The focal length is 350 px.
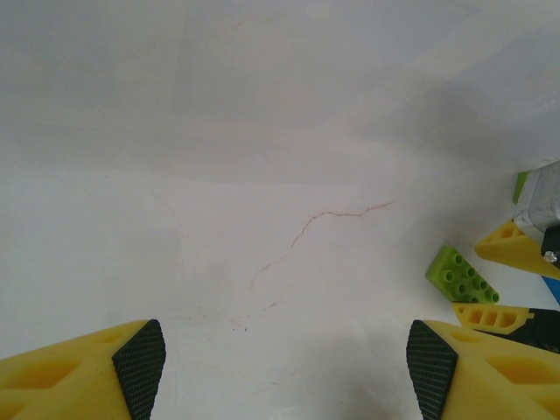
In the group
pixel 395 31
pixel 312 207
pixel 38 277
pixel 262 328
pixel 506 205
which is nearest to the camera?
pixel 38 277

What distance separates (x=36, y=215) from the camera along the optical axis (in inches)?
7.28

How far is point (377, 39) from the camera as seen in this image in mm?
277

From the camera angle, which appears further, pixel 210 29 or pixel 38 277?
pixel 210 29

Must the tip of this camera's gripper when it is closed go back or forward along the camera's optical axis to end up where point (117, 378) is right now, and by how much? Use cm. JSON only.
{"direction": "back", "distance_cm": 2.4}

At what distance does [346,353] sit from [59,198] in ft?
0.676

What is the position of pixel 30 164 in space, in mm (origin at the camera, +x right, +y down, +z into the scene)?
(-137, -24, 186)

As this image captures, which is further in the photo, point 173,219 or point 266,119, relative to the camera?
point 266,119

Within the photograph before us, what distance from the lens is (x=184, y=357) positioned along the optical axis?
8.00 inches

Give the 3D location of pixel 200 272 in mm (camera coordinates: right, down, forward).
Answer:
(-49, 39, 212)

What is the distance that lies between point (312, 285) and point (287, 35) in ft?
0.590

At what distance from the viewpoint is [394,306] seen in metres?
0.257

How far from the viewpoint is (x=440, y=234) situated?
279 mm

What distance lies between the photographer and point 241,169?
8.93 inches

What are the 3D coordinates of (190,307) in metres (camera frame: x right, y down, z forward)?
(-0.054, 0.059, 0.207)

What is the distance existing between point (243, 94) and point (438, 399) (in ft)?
0.677

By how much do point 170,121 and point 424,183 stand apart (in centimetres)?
20.0

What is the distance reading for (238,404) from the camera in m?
0.211

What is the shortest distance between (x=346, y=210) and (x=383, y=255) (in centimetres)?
4.5

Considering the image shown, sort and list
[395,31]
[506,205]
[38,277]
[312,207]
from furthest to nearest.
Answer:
[506,205] → [395,31] → [312,207] → [38,277]

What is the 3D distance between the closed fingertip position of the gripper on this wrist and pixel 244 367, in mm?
139

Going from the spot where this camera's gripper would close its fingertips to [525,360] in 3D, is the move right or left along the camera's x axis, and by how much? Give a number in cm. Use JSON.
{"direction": "right", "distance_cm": 4.8}

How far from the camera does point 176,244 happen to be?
0.208 metres

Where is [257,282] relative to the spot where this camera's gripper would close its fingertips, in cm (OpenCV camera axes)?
(-1.6, 1.2, 13.0)

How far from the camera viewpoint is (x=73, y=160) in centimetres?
19.4

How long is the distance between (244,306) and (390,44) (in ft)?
0.775

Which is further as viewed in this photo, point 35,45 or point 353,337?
point 353,337
